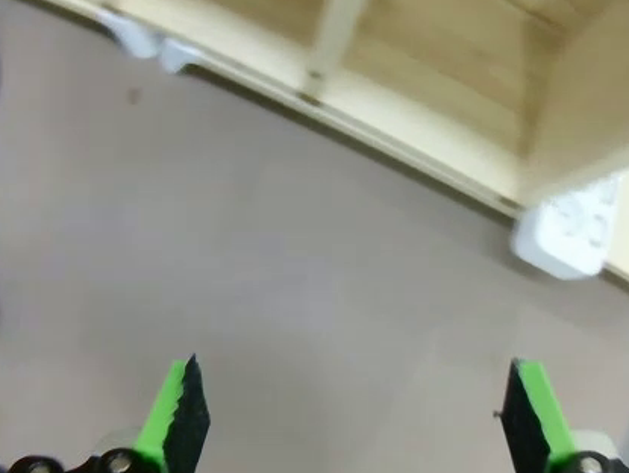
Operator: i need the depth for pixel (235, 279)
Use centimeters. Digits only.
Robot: 46.3
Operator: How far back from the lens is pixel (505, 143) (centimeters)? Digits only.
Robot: 44.8
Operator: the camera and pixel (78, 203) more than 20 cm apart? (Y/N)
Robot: Y
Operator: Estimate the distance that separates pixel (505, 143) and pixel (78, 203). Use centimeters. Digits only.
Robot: 37.5
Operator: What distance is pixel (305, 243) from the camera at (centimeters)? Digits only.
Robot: 47.8
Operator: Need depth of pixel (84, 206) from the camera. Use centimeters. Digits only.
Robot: 45.1
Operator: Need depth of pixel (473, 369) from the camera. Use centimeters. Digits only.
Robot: 48.3
